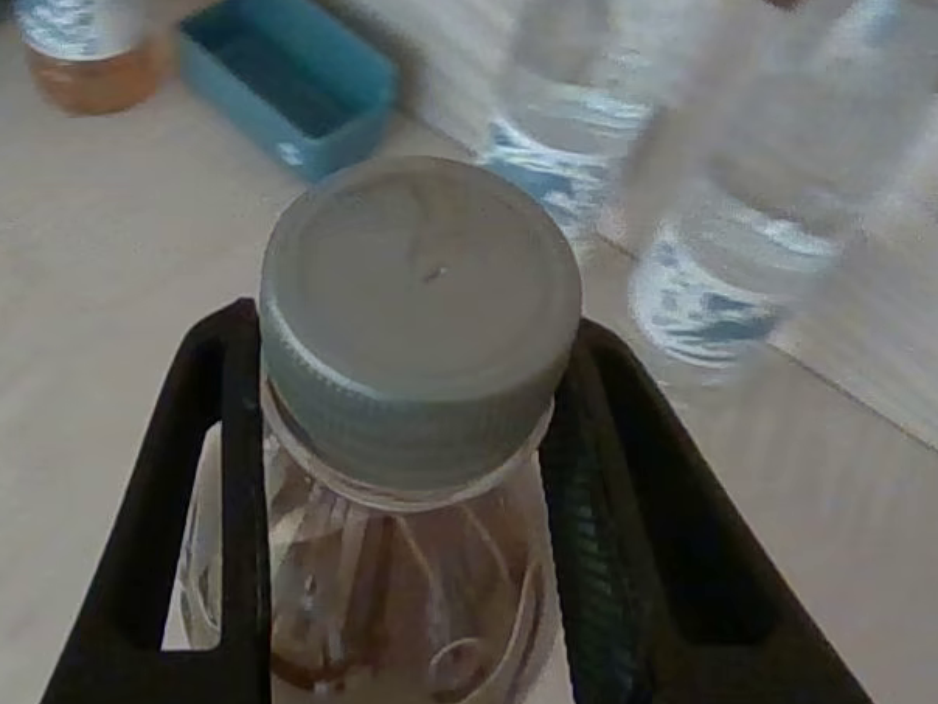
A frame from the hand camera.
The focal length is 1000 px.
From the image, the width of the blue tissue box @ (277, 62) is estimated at 7.2 cm.
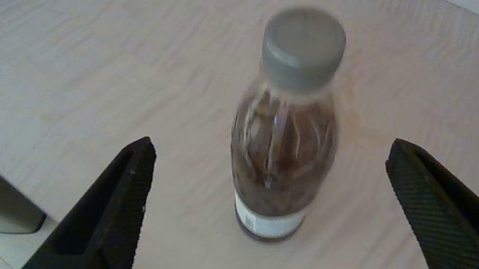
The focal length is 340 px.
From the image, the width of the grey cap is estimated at 3.0 cm.
